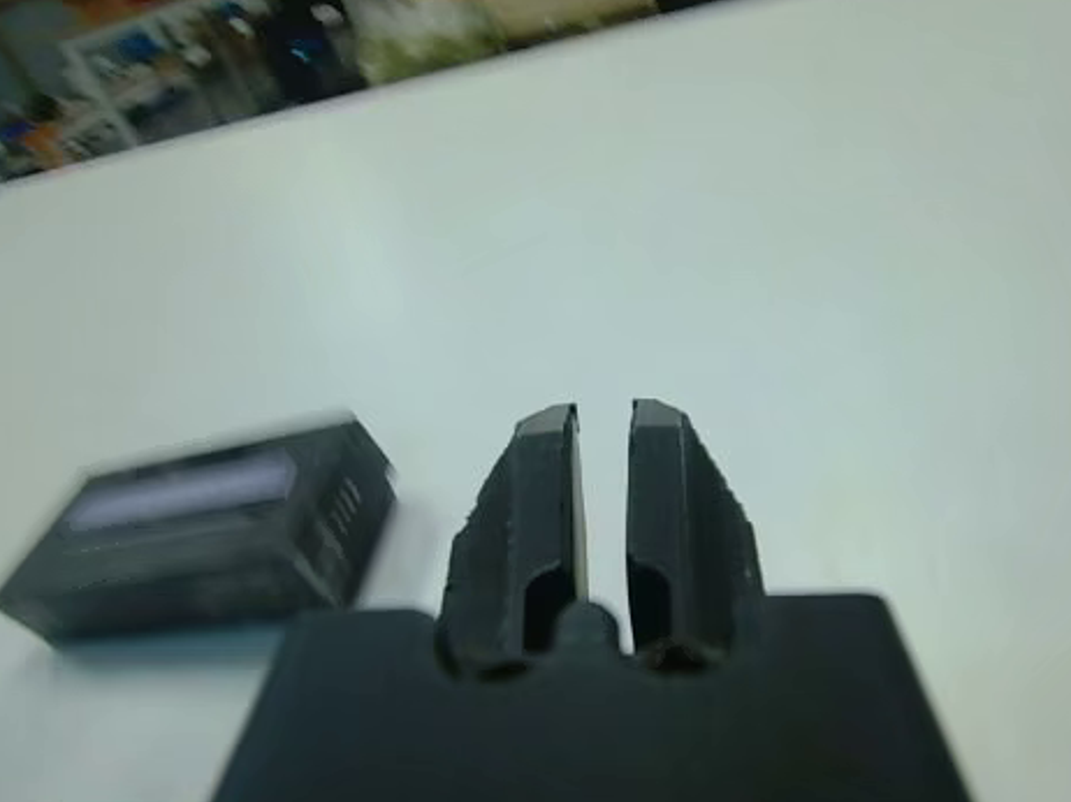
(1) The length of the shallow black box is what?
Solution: 12.3 cm
